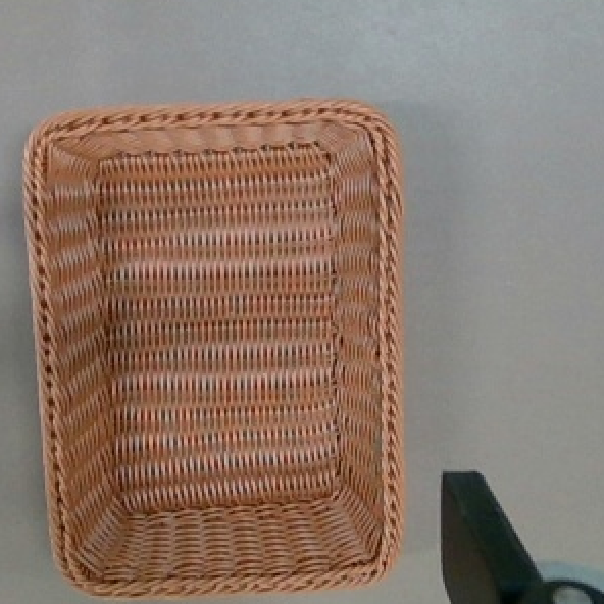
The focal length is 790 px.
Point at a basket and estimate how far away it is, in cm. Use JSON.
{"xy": [219, 243], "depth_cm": 57.0}
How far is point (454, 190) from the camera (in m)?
0.571
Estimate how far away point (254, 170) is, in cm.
56.3
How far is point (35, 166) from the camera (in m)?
0.505
